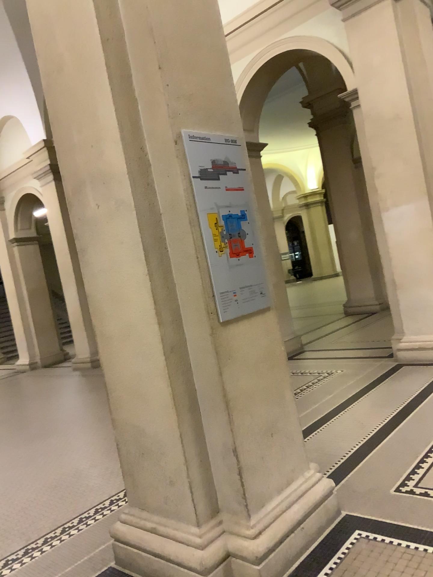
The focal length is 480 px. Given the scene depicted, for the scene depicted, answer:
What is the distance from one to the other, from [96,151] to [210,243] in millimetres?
717

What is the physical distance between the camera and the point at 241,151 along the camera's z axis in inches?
98.8

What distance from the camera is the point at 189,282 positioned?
7.48ft

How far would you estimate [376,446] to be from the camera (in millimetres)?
3320

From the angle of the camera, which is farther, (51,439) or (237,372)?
(51,439)

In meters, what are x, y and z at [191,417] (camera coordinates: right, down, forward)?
(-0.11, 0.64, 2.27)

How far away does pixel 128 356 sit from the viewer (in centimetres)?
239

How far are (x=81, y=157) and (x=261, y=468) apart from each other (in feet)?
5.77

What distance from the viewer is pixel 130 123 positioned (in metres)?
2.23

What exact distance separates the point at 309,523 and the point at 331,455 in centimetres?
97

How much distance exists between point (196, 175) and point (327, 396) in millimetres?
3039

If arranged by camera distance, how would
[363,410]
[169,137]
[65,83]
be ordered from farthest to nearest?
[363,410], [65,83], [169,137]

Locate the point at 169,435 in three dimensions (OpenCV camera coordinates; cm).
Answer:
(-22, 72, 228)

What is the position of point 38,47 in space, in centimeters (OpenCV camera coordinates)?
(-93, -123, 253)

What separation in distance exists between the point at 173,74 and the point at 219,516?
209cm

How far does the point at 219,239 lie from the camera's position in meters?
2.30

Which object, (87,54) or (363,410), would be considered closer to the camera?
(87,54)

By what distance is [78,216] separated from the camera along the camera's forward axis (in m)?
2.51

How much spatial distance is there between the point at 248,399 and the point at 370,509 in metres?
0.96

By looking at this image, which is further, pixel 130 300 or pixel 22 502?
pixel 22 502

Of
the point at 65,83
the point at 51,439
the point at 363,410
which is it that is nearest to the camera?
the point at 65,83

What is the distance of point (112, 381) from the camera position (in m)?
2.51

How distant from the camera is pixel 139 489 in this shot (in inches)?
98.7
